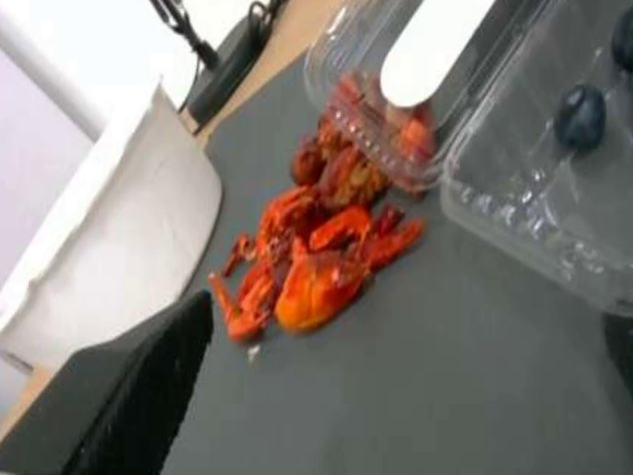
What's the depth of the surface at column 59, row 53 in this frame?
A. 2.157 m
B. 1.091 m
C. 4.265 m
B.
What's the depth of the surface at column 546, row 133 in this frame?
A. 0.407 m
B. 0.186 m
B.
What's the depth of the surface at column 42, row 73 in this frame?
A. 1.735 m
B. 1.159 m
B.
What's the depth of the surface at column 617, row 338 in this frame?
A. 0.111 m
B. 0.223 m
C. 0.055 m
A.
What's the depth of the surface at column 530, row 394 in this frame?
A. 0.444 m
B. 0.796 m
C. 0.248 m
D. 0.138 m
D.
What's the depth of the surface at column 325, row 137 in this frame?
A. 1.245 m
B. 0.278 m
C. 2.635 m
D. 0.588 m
B.
